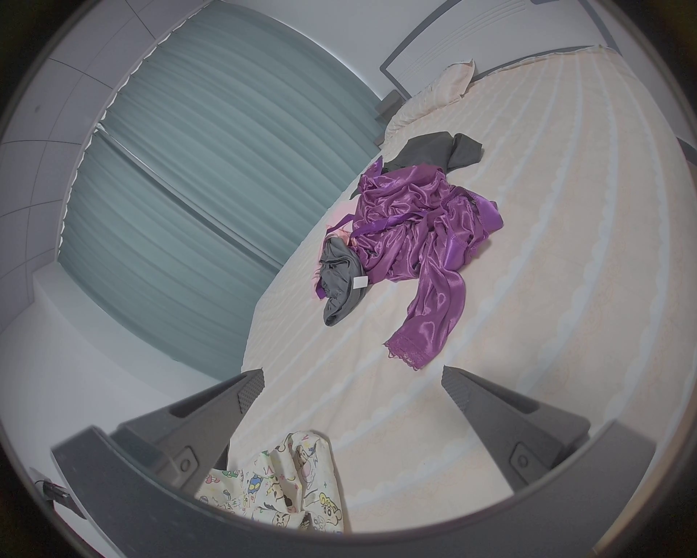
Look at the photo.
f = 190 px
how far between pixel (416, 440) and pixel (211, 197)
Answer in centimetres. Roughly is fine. Roughly 173cm
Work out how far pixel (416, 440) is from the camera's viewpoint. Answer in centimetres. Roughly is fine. Roughly 14cm
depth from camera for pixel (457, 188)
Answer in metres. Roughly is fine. Roughly 0.21m
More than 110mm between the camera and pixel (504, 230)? Yes
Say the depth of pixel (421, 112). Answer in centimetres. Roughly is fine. Roughly 76cm
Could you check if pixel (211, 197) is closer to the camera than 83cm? No
